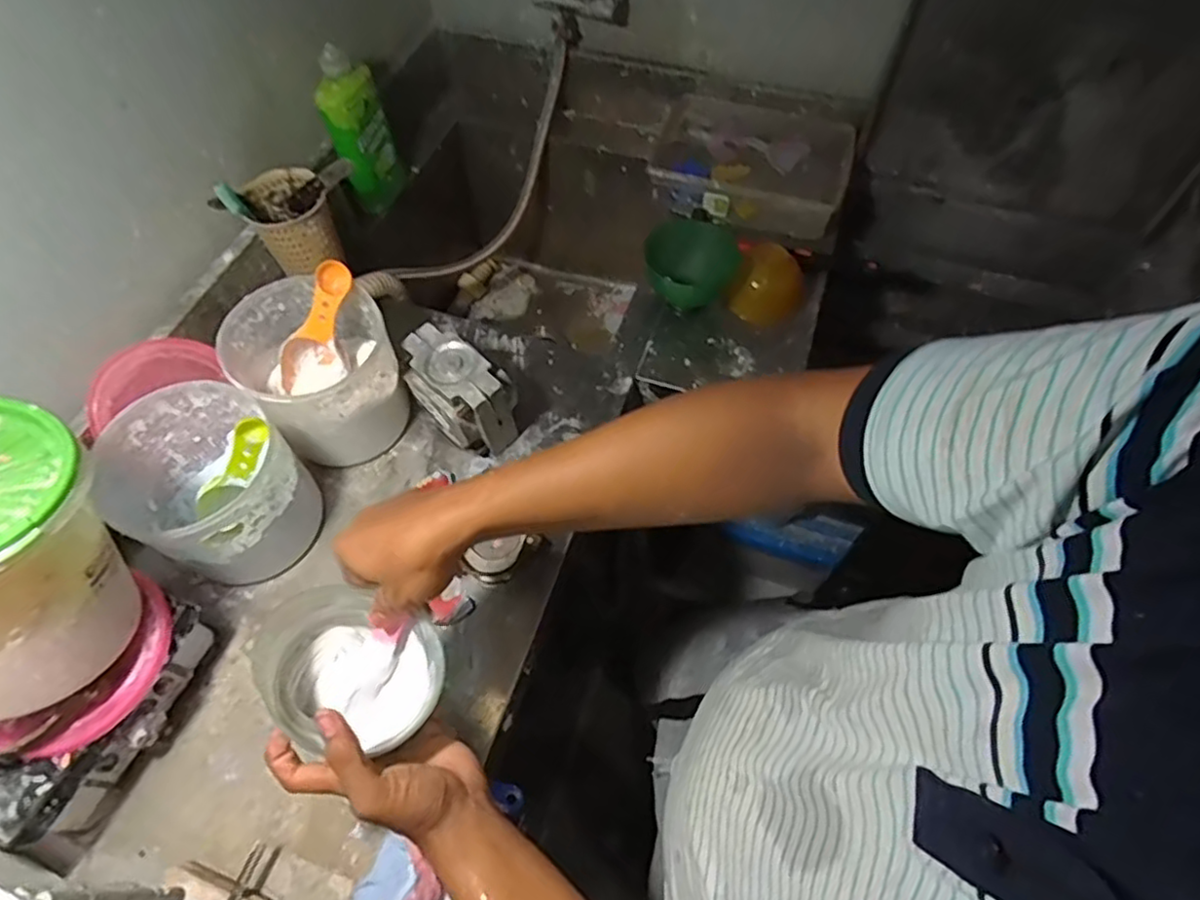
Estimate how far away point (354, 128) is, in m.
0.879
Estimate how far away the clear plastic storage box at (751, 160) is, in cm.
96.6
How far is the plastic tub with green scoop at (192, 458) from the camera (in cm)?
66.3
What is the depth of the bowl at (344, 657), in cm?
49.4
